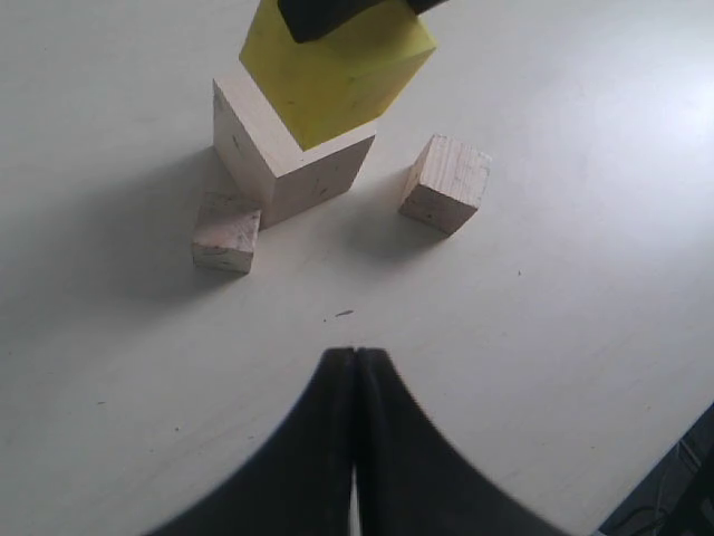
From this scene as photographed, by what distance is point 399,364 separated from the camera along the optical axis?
1.279ft

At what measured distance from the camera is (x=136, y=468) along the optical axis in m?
0.328

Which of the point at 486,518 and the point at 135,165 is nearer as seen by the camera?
the point at 486,518

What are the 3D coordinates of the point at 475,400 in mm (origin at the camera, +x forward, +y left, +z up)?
(393, -86, -112)

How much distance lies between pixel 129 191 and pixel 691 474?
18.10 inches

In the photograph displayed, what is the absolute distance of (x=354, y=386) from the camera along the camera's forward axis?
0.321 ft

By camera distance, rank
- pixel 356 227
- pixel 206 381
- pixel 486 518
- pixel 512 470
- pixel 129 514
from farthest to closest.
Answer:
pixel 356 227 → pixel 512 470 → pixel 206 381 → pixel 129 514 → pixel 486 518

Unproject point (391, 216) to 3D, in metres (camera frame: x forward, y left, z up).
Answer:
(0.436, -0.029, 0.021)

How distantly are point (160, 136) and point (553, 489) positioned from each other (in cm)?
37.9

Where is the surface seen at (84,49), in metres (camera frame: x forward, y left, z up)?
(0.429, 0.209, 0.149)

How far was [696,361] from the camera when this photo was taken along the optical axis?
0.448m

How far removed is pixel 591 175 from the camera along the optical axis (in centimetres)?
50.0

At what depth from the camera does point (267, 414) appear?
356mm

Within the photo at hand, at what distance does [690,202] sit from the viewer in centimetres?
51.4

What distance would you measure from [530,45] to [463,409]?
1.194 ft

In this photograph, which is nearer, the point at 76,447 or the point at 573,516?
the point at 76,447

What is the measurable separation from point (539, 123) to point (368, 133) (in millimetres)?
220

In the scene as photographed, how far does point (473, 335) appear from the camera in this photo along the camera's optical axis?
0.411 metres

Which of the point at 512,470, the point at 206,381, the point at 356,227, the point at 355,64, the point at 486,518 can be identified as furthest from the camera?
the point at 356,227

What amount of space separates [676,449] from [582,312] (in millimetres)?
118

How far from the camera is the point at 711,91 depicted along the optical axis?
58.3 cm

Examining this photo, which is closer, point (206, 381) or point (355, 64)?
point (355, 64)

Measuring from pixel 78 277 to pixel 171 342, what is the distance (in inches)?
2.92
